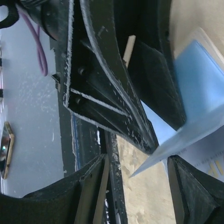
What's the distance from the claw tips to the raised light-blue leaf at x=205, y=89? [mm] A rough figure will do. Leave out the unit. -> 83
